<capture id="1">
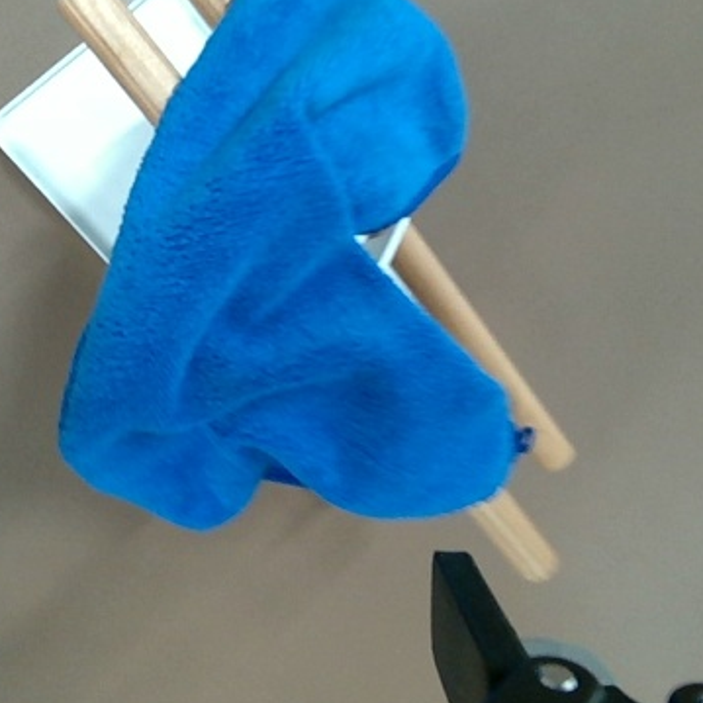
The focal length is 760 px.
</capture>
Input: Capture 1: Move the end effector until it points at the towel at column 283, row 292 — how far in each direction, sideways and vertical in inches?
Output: 0.6 inches to the right; 2.3 inches up
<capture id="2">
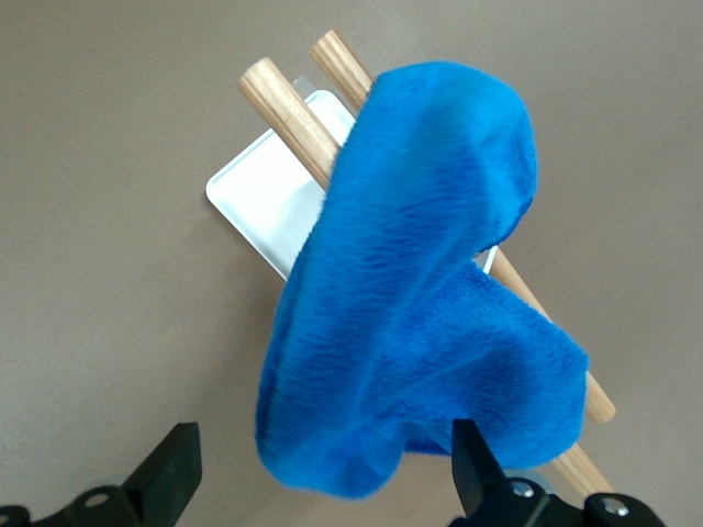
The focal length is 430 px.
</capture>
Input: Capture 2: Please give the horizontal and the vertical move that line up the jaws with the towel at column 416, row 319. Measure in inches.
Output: 1.2 inches to the right; 1.9 inches up
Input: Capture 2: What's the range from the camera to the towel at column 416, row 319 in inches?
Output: about 5.4 inches
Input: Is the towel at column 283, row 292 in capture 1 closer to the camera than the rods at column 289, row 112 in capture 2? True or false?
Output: false
